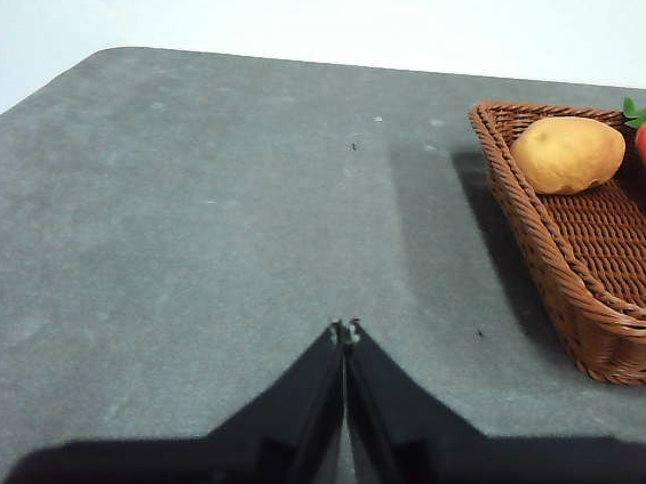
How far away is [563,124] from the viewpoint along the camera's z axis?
395mm

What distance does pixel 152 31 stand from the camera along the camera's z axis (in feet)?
2.277

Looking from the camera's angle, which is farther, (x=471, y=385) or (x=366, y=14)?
(x=366, y=14)

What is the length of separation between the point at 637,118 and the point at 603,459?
462mm

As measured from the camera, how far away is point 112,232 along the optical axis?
35.4 centimetres

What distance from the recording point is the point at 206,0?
2.199 feet

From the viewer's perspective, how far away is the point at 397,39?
2.268ft

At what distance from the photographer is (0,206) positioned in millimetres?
371

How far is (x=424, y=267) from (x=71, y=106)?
394mm

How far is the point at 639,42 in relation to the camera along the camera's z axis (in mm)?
688

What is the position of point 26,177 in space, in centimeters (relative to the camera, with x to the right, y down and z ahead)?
(-22.4, -4.9, 40.5)

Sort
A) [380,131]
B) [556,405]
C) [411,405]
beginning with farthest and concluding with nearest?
[380,131], [556,405], [411,405]

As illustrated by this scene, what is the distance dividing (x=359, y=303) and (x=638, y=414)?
0.509 feet

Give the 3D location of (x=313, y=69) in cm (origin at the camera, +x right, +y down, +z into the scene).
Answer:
(-1.2, -23.0, 68.7)

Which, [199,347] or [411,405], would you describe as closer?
[411,405]

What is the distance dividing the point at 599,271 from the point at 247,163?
284mm

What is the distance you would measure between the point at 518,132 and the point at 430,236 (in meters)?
0.141

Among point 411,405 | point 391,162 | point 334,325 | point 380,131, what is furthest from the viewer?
point 380,131

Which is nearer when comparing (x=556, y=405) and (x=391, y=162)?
(x=556, y=405)

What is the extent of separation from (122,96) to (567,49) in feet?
1.880

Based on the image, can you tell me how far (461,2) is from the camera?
0.663 meters

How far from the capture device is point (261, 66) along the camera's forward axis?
0.681 meters

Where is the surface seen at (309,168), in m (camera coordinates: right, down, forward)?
(-0.012, -0.064, 0.450)
